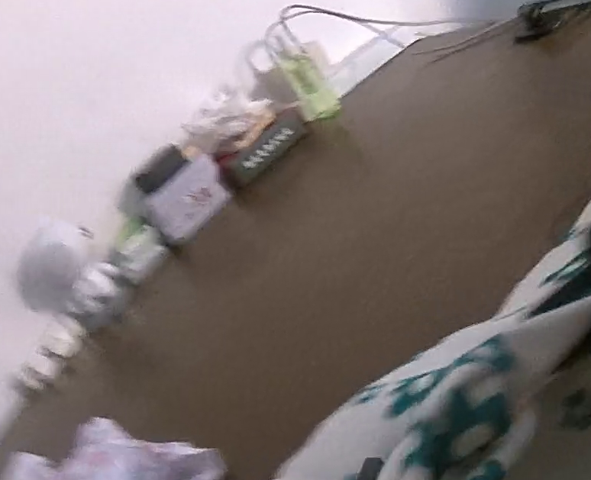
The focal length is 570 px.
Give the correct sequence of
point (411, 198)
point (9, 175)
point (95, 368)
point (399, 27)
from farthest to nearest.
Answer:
point (399, 27) > point (9, 175) > point (95, 368) > point (411, 198)

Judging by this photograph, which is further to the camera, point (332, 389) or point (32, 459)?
point (32, 459)

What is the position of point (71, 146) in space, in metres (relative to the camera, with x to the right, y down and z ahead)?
(-0.280, -0.122, 0.656)

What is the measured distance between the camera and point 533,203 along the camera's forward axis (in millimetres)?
284

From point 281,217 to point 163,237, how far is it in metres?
0.206

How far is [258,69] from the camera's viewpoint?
74.3cm

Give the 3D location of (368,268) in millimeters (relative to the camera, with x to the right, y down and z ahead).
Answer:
(44, 18, 342)

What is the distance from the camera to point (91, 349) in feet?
1.973

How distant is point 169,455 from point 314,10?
66.0 centimetres

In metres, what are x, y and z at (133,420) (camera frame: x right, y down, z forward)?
(-0.127, 0.130, 0.399)

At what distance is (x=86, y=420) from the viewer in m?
0.462

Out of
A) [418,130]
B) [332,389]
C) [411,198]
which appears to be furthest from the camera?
[418,130]

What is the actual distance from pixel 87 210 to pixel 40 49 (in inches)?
8.42

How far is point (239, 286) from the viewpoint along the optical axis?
17.83 inches

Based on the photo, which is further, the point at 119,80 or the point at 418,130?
the point at 119,80

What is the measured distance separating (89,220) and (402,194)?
0.437m

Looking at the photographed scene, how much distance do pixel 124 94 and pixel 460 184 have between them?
1.588 ft

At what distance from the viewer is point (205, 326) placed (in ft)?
1.440

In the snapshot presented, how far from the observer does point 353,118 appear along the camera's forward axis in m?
0.616

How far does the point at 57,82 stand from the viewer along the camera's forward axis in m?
0.637

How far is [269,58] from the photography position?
0.746m

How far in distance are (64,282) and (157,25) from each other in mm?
336

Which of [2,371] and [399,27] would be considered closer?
[2,371]
